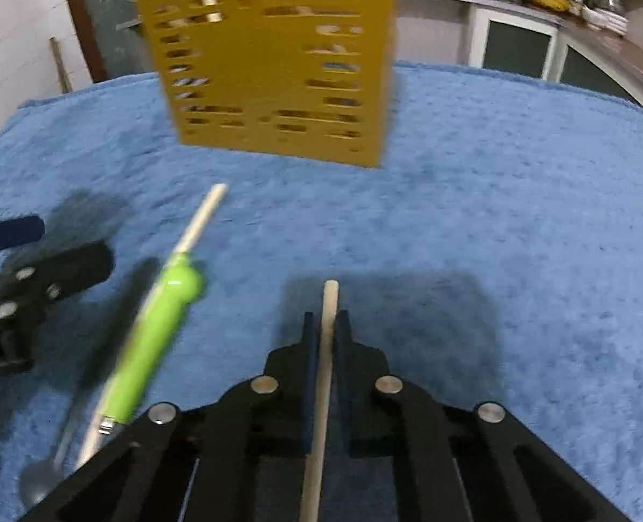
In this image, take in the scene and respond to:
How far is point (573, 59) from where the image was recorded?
642 mm

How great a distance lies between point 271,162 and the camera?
0.203m

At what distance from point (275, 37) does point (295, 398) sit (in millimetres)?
165

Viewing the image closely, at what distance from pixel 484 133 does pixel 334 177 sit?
127mm

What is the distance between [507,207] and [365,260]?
0.095 metres

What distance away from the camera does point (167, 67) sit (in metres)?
0.171

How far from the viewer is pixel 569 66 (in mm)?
675

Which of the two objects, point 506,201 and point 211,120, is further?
point 211,120

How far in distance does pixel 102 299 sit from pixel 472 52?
1116 mm

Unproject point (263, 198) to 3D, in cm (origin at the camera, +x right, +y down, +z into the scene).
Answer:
(-3.3, -3.5, 18.3)

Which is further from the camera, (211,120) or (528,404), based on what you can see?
(211,120)

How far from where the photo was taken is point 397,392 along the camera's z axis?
0.245 ft

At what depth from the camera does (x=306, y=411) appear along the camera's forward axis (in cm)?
7.3

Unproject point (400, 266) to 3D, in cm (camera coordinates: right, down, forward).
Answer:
(3.7, 0.3, 15.2)

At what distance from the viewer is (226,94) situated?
0.592 feet

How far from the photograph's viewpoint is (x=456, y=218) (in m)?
0.168

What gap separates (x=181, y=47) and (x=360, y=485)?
23.9 centimetres

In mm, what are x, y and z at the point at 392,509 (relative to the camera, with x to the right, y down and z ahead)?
(25, 90, 92)

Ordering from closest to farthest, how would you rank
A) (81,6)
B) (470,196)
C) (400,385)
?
(400,385) < (470,196) < (81,6)

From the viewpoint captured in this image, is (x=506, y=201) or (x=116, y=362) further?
(x=506, y=201)

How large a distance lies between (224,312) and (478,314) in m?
0.113

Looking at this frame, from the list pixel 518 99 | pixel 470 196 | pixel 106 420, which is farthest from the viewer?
pixel 518 99

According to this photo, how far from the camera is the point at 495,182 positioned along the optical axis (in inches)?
7.24
